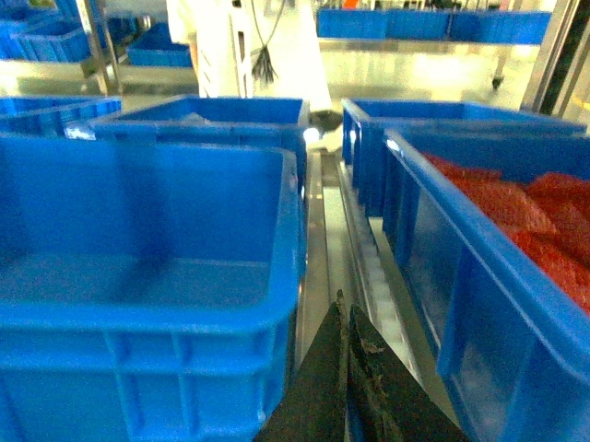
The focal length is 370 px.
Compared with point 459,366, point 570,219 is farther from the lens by 12.6 cm.
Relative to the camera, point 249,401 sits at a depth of 17.9 cm.
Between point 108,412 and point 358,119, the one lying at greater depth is point 358,119.
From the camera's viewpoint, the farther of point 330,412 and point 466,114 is point 466,114.
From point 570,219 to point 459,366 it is 25.6 cm.
